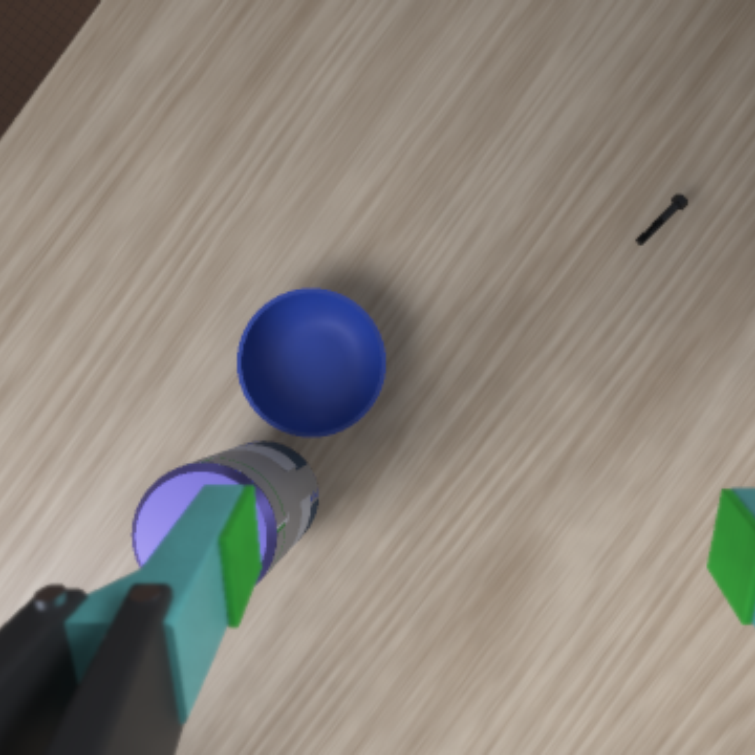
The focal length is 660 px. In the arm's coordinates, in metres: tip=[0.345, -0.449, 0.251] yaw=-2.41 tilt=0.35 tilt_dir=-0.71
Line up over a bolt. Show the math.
Bolt: pixel (663, 219)
Going straight down, the gripper lands at: (469, 423)
Gap right in the picture ≈ 0.124 m
Gap up in the picture ≈ 0.137 m
Picture right, in the arm's axes = (cos(yaw), sin(yaw)) = (cos(-2.41), sin(-2.41)) = (-0.744, -0.668)
Picture up, in the arm's axes = (-sin(yaw), cos(yaw)) = (0.668, -0.744)
Move = gap right × picture right + gap up × picture up = 0.124 × (-0.744, -0.668) + 0.137 × (0.668, -0.744) = (-0.001, -0.185) m
Target = tip + move = (0.345, -0.449) + (-0.001, -0.185) = (0.344, -0.634) m
Length of the move = √((-0.001)² + (-0.185)²) = 0.185 m
Lined up before the move (within 0.02 m)? 0.185 ≥ 0.02, so no
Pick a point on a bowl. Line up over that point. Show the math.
Bowl: pixel (311, 361)
Going straight down, the gripper lands at: (469, 423)
Gap right in the picture ≈ -0.106 m
Gap up in the picture ≈ 0.039 m
Picture right, in the arm's axes = (cos(yaw), sin(yaw)) = (cos(-2.41), sin(-2.41)) = (-0.744, -0.668)
Picture up, in the arm's axes = (-sin(yaw), cos(yaw)) = (0.668, -0.744)
Move = gap right × picture right + gap up × picture up = -0.106 × (-0.744, -0.668) + 0.039 × (0.668, -0.744) = (0.105, 0.042) m
Target = tip + move = (0.345, -0.449) + (0.105, 0.042) = (0.450, -0.407) m
Length of the move = √(0.105² + 0.042²) = 0.113 m
Lined up before the move (within 0.02 m)? 0.113 ≥ 0.02, so no
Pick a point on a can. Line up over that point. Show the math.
Can: pixel (256, 466)
Going straight down, the gripper lands at: (469, 423)
Gap right in the picture ≈ -0.117 m
Gap up in the picture ≈ -0.019 m
Picture right, in the arm's axes = (cos(yaw), sin(yaw)) = (cos(-2.41), sin(-2.41)) = (-0.744, -0.668)
Picture up, in the arm's axes = (-sin(yaw), cos(yaw)) = (0.668, -0.744)
Move = gap right × picture right + gap up × picture up = -0.117 × (-0.744, -0.668) + (-0.019) × (0.668, -0.744) = (0.074, 0.092) m
Target = tip + move = (0.345, -0.449) + (0.074, 0.092) = (0.419, -0.357) m
Length of the move = √(0.074² + 0.092²) = 0.118 m
Lined up before the move (within 0.02 m)? 0.118 ≥ 0.02, so no
